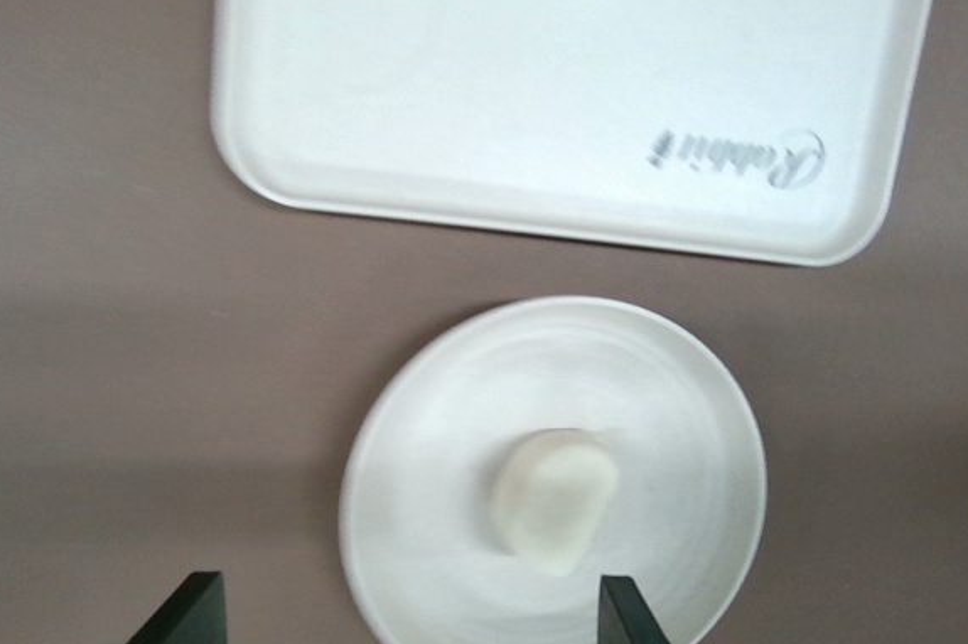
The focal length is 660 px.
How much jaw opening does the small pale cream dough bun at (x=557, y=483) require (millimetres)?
Approximately 50 mm.
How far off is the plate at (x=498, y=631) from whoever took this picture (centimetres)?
Roughly 31.3 cm.
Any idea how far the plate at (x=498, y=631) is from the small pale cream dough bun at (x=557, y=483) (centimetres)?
It's about 8.2 cm.
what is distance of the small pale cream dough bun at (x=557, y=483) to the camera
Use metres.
The depth is 0.292 m.
